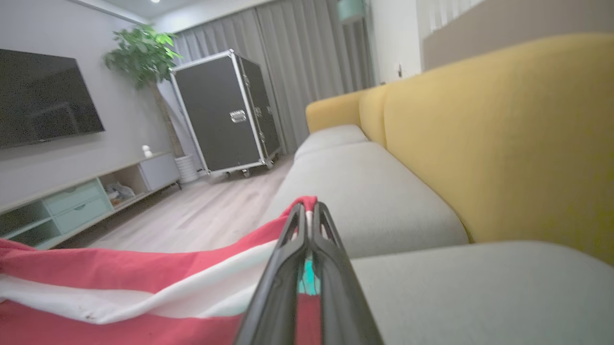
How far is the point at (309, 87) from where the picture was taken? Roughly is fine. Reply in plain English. The point at (309, 87) appears at a camera distance of 3.3 meters.
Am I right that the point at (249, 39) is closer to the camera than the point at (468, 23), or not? no
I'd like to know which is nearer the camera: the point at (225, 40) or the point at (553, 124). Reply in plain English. Weighing the point at (225, 40) against the point at (553, 124) for camera distance, the nearer is the point at (553, 124).
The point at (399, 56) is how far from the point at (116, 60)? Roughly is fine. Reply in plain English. The point at (399, 56) lies at a distance from the point at (116, 60) of about 3.0 meters.
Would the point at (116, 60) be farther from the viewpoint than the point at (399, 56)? yes
